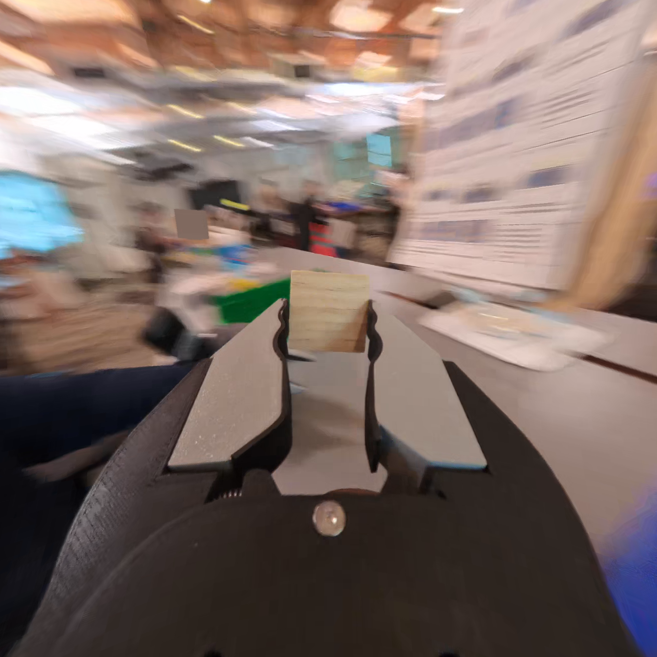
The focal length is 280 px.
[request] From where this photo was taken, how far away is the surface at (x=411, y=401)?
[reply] Approximately 78 mm.
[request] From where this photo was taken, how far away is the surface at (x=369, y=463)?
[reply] Approximately 286 mm.
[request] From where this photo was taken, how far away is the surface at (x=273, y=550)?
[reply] Approximately 46 mm.
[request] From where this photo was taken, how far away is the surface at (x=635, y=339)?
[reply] Approximately 422 mm.
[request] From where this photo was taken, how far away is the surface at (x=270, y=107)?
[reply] Approximately 4495 mm.
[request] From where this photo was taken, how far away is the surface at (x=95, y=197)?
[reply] Approximately 4531 mm.
